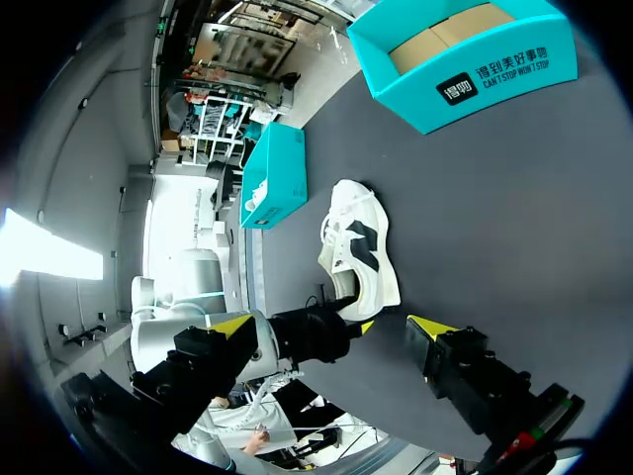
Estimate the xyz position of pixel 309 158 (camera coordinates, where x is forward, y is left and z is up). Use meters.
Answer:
(0.654, 0.078, 0.284)

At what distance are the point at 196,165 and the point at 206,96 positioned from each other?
2442mm

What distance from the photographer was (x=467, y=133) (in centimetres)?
25.2

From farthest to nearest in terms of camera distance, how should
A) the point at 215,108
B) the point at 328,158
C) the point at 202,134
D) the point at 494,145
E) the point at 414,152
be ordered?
the point at 202,134
the point at 215,108
the point at 328,158
the point at 414,152
the point at 494,145

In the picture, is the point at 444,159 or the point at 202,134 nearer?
the point at 444,159

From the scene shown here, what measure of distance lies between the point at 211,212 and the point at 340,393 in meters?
4.824

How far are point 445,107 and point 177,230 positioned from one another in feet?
16.352

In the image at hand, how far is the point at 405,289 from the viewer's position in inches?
14.11

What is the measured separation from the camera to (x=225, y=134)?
3389mm

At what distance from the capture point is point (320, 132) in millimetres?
605

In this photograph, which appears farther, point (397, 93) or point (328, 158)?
point (328, 158)

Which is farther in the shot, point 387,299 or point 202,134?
point 202,134

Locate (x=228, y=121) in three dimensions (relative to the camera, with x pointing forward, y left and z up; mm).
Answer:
(3019, 1914, 2267)

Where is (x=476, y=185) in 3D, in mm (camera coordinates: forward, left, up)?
(251, -218, 88)

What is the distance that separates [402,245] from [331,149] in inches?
13.90

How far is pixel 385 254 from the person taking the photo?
379 millimetres

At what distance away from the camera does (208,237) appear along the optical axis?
148.03 inches

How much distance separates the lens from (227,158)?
417.2cm

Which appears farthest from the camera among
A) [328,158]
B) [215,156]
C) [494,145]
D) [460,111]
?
[215,156]

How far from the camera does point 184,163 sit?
3.889 metres

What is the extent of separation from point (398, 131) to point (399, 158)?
0.213 ft

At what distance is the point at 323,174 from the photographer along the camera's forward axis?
0.579 m

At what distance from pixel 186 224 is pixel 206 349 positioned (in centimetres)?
496.0
